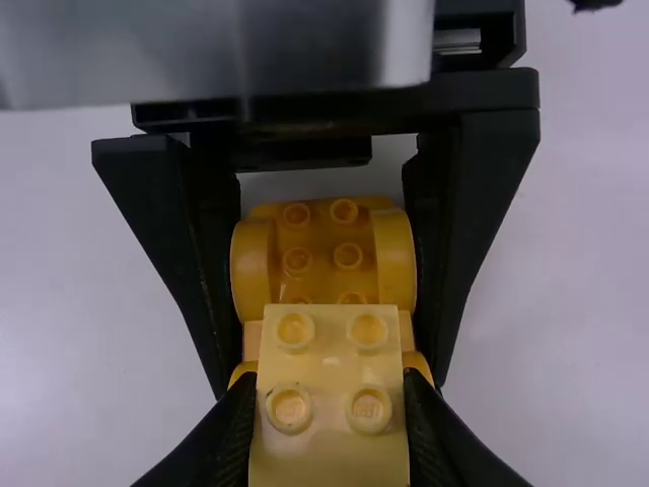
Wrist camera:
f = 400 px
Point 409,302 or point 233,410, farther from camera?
point 409,302
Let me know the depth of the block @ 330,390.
approx. 3.3 inches
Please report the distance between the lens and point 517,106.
approx. 3.4 inches
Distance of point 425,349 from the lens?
approx. 4.5 inches
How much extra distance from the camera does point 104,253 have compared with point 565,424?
approx. 1.4 inches
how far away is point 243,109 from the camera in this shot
approx. 3.5 inches
